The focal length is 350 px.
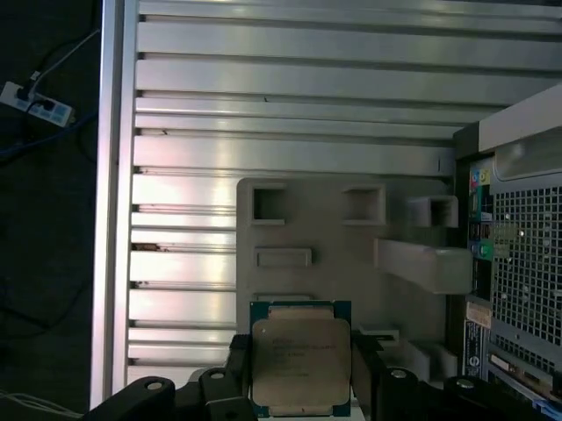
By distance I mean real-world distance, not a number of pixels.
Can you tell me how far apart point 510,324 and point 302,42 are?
1.070 feet

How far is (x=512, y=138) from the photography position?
26.5cm

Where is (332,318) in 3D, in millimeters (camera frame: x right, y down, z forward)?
(23, 46, 153)

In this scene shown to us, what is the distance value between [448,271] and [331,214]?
0.494ft

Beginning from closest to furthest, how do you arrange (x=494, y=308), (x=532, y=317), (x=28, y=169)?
(x=532, y=317) < (x=494, y=308) < (x=28, y=169)

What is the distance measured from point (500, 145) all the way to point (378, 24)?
183 millimetres

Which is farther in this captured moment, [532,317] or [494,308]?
[494,308]

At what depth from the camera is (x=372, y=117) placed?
0.363 metres

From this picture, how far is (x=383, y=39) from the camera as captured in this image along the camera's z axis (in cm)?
36.2

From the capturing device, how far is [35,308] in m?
1.144

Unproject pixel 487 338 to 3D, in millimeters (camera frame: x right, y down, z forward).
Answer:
(194, 115, 321)

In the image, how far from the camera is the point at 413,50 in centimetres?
36.3

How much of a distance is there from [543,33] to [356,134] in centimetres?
23.1

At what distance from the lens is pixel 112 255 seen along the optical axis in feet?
1.170

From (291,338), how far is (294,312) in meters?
0.011

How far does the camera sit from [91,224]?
1142mm

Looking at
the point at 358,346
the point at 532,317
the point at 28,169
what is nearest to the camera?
the point at 358,346

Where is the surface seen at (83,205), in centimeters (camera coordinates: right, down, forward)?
(-64.5, -3.3, 114.0)

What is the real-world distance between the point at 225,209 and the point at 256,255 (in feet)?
0.195

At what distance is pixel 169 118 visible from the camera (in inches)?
14.09

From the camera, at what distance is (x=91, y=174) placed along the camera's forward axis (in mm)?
1140

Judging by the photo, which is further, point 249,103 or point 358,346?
point 249,103

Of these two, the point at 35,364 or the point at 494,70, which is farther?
the point at 35,364
